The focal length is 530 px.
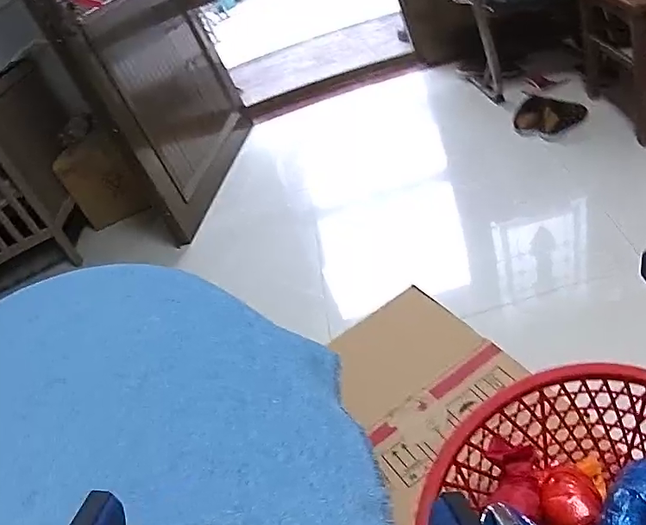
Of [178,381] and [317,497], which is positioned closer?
[317,497]

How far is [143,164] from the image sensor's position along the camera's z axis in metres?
1.66

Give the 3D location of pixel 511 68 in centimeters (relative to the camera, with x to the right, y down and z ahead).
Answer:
(83.4, -88.2, 214.4)

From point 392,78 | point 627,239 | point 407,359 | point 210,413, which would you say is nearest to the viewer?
point 210,413

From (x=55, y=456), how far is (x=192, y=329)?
0.17m

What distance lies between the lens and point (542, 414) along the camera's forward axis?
0.37 metres

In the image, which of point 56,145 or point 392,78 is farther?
point 392,78

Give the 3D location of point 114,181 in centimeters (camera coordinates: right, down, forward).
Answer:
(-86.7, -36.8, 211.9)

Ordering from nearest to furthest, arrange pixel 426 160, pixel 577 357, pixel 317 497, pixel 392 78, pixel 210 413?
pixel 317 497 < pixel 210 413 < pixel 577 357 < pixel 426 160 < pixel 392 78

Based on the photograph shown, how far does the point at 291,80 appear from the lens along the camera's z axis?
2.71m

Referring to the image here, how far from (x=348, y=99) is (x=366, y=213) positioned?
983 millimetres

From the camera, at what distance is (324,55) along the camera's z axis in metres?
2.89

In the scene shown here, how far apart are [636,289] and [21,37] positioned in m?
2.59

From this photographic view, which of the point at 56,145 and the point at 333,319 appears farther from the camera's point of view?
the point at 56,145

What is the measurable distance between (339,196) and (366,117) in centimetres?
59.1

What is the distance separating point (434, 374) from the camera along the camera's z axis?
0.55 meters

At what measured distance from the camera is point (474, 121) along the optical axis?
1870 millimetres

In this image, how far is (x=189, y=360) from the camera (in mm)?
423

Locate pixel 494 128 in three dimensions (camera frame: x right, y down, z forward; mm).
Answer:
(610, -495, 1793)

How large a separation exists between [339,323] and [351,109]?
1294mm

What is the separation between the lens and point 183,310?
18.90 inches

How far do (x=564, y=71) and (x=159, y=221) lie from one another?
5.923 feet

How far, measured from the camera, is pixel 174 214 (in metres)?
1.78
